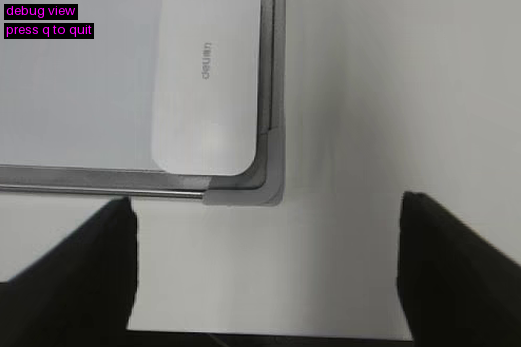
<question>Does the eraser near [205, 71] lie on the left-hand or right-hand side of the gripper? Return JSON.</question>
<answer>{"result": "left"}</answer>
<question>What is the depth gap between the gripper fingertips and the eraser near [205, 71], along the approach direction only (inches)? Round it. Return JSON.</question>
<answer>{"result_in": 8}</answer>
